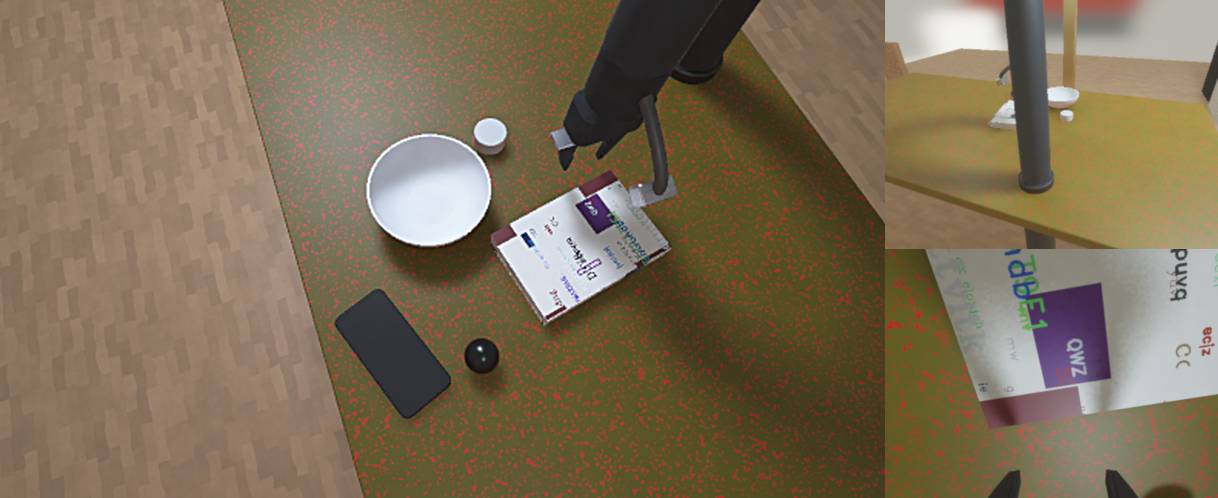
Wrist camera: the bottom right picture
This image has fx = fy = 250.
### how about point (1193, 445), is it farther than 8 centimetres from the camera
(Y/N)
Y

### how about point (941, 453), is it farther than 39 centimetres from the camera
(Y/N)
N

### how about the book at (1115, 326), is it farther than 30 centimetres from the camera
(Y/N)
N

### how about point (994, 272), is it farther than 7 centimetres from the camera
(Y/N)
Y

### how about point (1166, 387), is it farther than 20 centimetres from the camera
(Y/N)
N

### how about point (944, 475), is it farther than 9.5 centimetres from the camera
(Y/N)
Y

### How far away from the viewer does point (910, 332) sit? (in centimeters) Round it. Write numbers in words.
fifteen centimetres

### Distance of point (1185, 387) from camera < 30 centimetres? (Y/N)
Y

